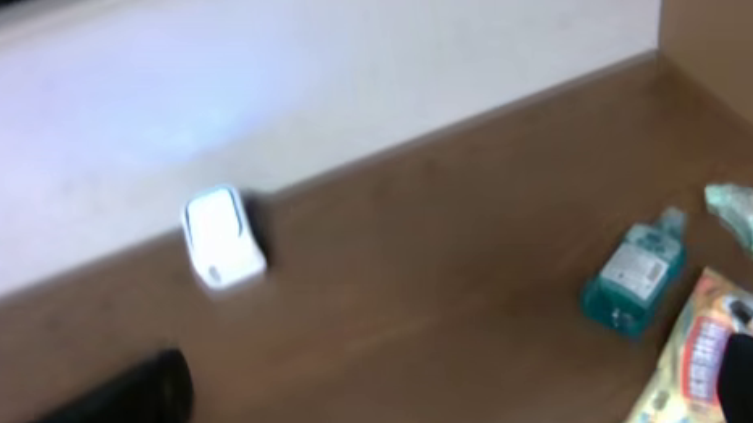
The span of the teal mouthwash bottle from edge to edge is seven centimetres.
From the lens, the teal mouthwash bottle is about sixty-one centimetres away.
